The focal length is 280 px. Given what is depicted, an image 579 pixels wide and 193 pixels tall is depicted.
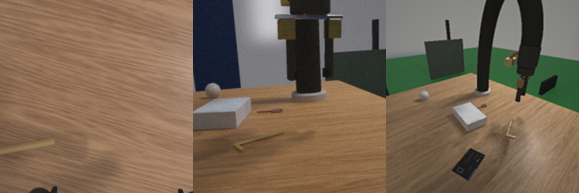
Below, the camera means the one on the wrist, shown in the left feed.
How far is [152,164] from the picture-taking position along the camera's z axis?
0.661 ft

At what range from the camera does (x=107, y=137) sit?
204 mm

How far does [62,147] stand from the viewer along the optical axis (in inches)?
8.20

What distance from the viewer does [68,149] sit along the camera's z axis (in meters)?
0.208

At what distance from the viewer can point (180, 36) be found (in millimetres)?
193

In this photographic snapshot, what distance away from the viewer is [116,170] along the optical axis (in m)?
0.205

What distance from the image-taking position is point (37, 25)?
205 mm

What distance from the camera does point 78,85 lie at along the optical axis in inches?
8.03

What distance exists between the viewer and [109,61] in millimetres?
200
